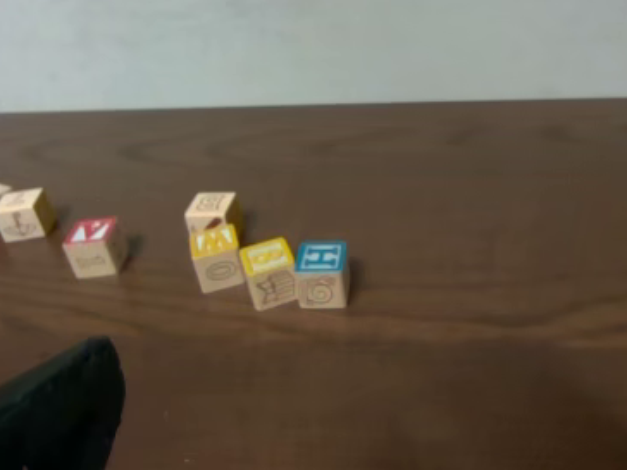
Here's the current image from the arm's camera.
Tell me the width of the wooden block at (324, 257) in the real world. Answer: 30 mm.
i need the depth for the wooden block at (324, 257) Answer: 341 mm.
